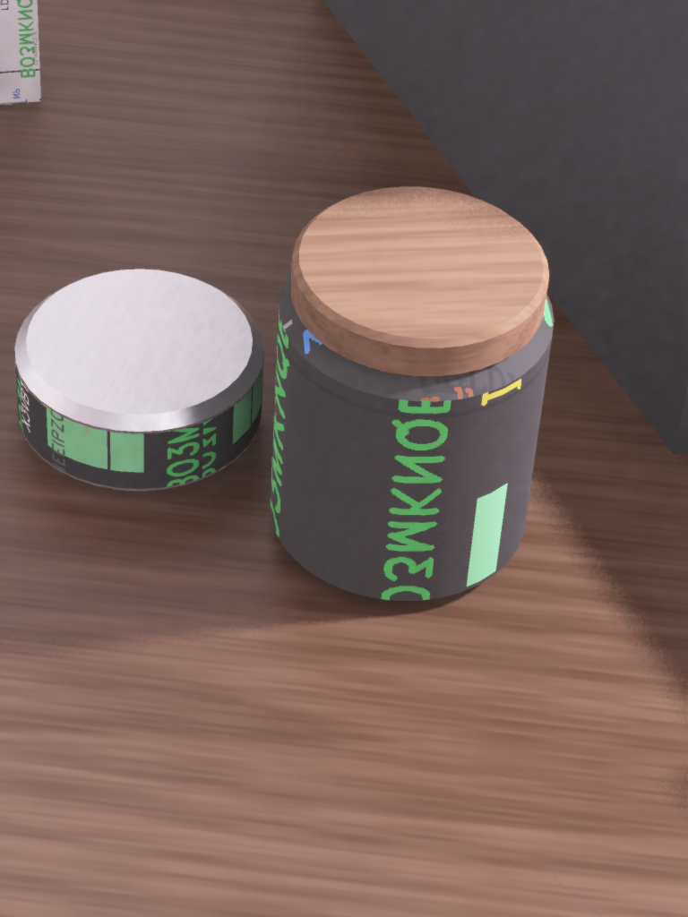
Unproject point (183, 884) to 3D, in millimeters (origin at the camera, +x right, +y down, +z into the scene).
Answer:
(-47, 124, 708)

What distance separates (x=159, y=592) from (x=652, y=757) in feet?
0.551

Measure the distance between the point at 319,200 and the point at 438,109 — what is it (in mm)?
64

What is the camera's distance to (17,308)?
89.6 cm

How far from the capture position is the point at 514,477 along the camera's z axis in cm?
77.4

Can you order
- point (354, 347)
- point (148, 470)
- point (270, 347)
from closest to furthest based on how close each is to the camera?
point (354, 347) → point (148, 470) → point (270, 347)

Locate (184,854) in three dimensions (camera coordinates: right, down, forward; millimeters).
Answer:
(-47, 116, 716)

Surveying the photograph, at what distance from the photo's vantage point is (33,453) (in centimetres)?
83.9

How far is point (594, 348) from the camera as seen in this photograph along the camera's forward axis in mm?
894

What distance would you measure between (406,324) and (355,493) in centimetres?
6.4

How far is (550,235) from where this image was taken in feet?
2.971

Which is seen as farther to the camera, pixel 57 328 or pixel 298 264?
pixel 57 328

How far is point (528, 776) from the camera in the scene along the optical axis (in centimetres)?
74.5

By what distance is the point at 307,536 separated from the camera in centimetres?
78.7

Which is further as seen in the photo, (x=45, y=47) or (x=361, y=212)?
(x=45, y=47)

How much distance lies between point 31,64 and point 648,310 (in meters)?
0.286

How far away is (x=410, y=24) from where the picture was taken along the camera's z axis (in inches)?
38.53
